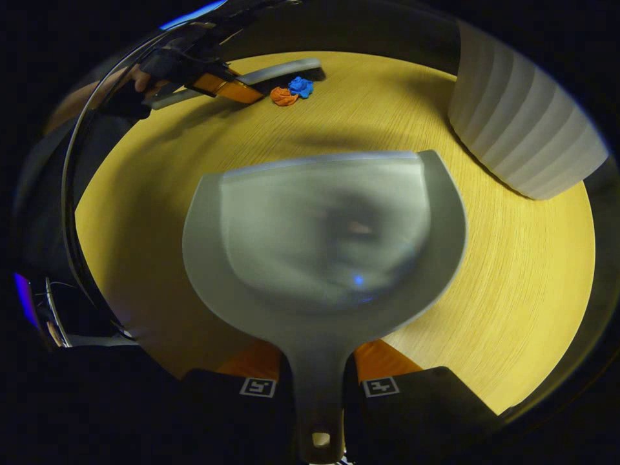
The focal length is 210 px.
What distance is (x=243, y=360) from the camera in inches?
3.37

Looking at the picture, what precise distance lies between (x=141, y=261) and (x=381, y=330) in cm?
27.1

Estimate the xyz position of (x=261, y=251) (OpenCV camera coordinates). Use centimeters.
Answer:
(-3.9, 1.7, 16.3)

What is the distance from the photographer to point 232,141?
21.7cm

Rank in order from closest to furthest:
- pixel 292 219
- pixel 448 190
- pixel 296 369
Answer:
1. pixel 296 369
2. pixel 448 190
3. pixel 292 219

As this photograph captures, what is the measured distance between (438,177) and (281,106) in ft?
0.710

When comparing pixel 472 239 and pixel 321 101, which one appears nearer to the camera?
pixel 472 239

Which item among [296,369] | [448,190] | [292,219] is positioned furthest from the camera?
[292,219]

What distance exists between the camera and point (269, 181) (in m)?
0.176

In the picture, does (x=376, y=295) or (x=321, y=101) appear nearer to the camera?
(x=376, y=295)

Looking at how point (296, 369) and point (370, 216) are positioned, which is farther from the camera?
point (370, 216)

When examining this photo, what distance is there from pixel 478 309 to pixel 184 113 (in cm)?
54.5

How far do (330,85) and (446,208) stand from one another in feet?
0.853

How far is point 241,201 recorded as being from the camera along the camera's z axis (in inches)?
7.03

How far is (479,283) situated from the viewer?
0.398ft

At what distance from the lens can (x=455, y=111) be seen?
15.2cm

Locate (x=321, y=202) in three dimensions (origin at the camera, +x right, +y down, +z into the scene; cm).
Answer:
(0.9, -2.7, 16.1)

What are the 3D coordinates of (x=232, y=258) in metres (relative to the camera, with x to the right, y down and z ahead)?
(-0.067, 0.025, 0.167)

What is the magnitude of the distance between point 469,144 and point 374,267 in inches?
7.23

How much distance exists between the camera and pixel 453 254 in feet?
0.332

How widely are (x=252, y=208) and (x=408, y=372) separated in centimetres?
17.3

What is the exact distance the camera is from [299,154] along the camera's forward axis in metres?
0.190

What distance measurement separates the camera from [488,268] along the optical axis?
123mm
